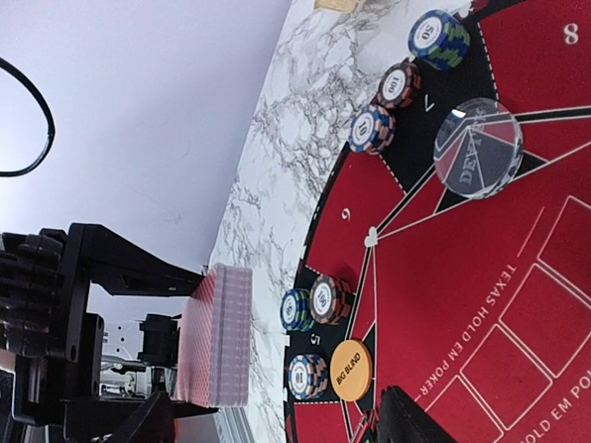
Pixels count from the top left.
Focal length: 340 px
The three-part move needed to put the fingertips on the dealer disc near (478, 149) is 12 cm right, 6 cm up and 11 cm forward.
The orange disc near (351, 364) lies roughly 17 cm from the fingertips.
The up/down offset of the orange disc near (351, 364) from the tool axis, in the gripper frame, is 11 cm down.
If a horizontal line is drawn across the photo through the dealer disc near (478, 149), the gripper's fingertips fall below it.
